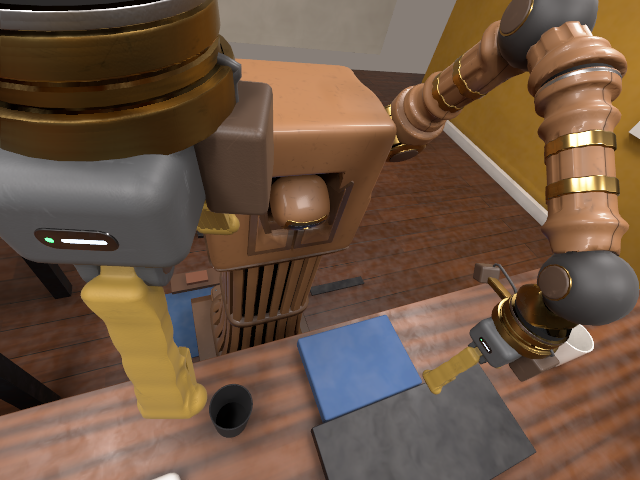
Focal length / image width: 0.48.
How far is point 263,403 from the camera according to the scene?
0.592m

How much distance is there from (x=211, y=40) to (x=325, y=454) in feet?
2.028

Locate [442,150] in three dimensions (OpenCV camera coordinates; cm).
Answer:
(116.1, -84.8, 302.8)

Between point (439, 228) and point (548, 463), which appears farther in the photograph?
point (439, 228)

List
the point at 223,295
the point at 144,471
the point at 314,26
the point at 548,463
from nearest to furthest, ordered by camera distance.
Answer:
1. the point at 144,471
2. the point at 548,463
3. the point at 223,295
4. the point at 314,26

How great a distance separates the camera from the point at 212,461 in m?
0.521

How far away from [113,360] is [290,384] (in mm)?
1059

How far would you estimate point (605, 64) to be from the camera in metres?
0.297

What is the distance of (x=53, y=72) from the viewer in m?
0.062

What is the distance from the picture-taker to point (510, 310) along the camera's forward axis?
0.340 m

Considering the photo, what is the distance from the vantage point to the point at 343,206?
63.6 cm

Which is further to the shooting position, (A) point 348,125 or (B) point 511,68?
(A) point 348,125

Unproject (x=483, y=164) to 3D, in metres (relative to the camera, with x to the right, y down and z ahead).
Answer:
(1.502, -0.694, 2.937)

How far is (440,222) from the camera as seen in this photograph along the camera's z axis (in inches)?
90.99

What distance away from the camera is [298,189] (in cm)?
56.3

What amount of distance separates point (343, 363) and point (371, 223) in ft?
5.200

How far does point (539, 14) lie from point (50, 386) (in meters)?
1.709

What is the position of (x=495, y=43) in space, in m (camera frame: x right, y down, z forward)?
(0.218, -0.244, 0.396)

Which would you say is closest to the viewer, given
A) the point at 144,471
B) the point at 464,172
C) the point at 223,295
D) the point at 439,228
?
the point at 144,471

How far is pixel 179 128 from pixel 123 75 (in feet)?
0.051

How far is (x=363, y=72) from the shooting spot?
3936mm

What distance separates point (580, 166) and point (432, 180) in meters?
2.498

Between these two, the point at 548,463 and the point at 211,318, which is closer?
the point at 548,463
